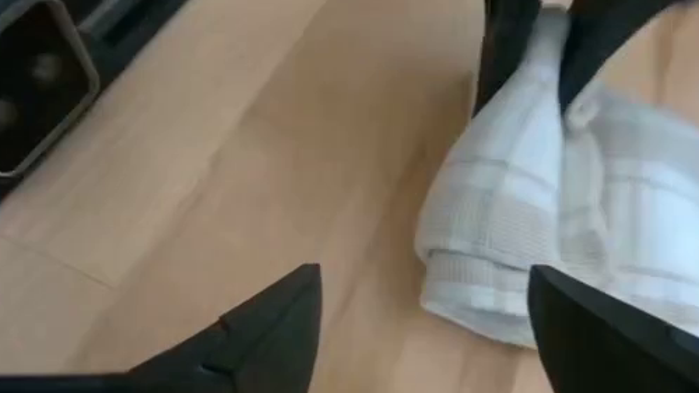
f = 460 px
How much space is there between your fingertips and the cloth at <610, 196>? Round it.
The gap between the jaw tips and the cloth at <610, 196> is about 0.14 m.

